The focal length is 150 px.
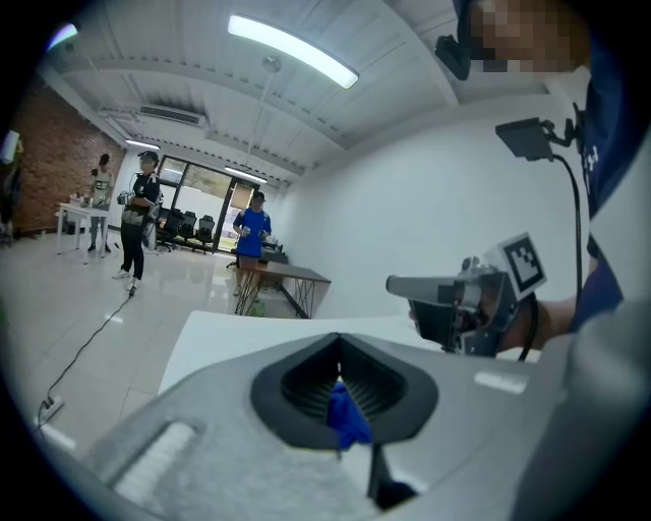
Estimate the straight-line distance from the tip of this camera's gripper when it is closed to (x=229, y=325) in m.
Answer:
0.499

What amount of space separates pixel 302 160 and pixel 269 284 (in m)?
2.775

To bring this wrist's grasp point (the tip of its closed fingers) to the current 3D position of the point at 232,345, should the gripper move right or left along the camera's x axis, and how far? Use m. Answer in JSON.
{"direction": "left", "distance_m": 0.287}

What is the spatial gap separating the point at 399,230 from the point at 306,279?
1032mm

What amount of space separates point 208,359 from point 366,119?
8.204ft

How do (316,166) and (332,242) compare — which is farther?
(316,166)

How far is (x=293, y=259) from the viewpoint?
2677 millimetres

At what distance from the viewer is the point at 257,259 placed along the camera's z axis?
1.729 meters

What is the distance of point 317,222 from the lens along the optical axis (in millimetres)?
2296

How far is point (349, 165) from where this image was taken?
6.562 feet

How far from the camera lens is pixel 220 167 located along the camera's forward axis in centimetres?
331.8

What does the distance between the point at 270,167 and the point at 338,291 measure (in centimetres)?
387.6

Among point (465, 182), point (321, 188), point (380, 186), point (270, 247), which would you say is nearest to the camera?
point (465, 182)

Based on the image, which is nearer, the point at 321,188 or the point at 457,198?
the point at 457,198

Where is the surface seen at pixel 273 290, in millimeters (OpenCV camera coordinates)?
(-1146, 620, 2797)

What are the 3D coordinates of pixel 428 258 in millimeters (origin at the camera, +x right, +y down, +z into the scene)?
(668, 5, 970)

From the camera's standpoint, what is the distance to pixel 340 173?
213.0cm

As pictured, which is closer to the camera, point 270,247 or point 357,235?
point 357,235

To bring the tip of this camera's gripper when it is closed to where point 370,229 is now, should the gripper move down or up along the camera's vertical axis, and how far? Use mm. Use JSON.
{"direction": "up", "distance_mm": 335}

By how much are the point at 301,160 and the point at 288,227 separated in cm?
153.8

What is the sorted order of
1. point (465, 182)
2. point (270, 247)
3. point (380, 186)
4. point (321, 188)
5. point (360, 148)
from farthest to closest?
1. point (270, 247)
2. point (321, 188)
3. point (360, 148)
4. point (380, 186)
5. point (465, 182)

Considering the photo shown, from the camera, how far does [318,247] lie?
2.108 metres

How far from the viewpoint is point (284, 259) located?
2816 mm

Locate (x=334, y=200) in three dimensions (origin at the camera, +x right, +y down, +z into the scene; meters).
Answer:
(0.018, -0.811, 2.088)

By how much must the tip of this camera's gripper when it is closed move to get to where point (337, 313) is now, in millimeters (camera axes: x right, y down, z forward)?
(37, 533, 1448)

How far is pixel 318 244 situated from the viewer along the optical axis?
212.3 centimetres

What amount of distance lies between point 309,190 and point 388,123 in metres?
1.817
